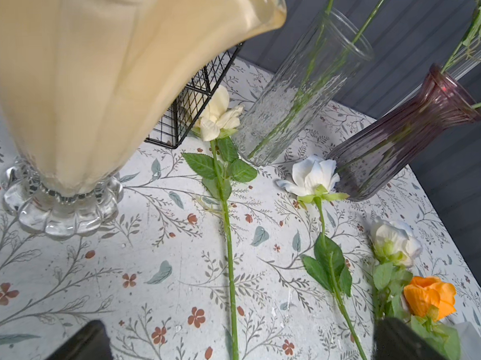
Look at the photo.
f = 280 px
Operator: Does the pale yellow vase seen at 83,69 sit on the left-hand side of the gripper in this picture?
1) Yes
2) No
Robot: 1
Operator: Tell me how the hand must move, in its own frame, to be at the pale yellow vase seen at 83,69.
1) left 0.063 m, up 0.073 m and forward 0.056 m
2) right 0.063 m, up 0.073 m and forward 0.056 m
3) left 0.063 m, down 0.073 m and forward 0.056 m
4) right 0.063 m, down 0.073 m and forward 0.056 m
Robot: 1
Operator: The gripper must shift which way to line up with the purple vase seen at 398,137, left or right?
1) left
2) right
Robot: 2
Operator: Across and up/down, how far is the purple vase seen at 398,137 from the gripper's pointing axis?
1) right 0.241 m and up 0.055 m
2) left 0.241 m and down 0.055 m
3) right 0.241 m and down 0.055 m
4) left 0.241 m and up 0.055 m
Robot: 3
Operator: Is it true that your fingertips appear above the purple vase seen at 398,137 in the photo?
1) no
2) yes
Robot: 1
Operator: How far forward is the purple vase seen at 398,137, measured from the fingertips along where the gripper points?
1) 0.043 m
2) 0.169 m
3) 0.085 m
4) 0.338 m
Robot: 4
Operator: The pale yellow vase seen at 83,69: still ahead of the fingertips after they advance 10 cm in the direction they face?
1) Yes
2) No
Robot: 2
